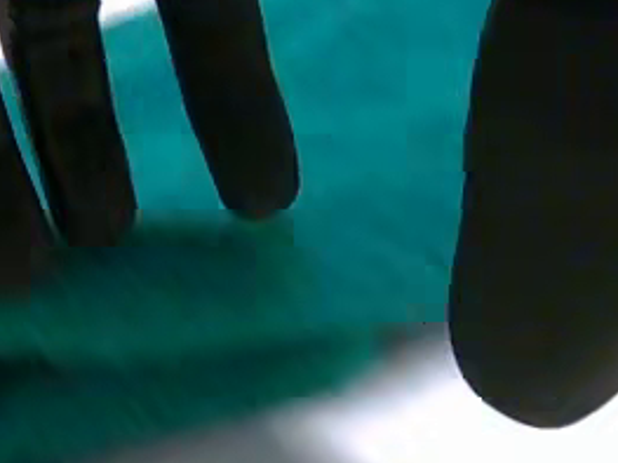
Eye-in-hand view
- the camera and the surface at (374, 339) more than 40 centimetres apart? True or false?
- false
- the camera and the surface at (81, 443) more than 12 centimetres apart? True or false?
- true
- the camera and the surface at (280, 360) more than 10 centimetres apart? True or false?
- true
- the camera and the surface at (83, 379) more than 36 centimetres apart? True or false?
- false
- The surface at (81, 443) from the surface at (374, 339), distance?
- Close to 6.9 centimetres.
